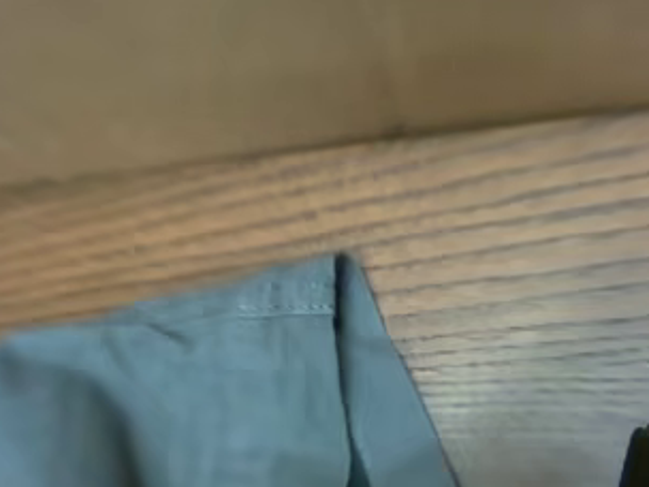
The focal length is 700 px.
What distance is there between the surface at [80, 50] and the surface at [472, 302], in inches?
5.5 in

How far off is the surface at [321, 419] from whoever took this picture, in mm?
221 mm

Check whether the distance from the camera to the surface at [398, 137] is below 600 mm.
Yes

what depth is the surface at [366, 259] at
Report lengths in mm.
235 mm

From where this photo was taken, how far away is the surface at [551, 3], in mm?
178 mm

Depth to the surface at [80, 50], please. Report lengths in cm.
19.2 cm

